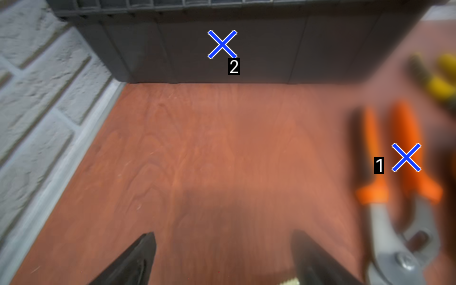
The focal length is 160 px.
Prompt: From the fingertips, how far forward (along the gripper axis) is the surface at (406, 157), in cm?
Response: 7.0 centimetres.

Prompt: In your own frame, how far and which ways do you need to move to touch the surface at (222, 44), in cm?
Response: Left: 0.3 centimetres, then up: 10.3 centimetres, then forward: 16.1 centimetres.

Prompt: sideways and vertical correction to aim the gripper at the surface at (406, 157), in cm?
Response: Right: 17.7 centimetres, then up: 0.9 centimetres.

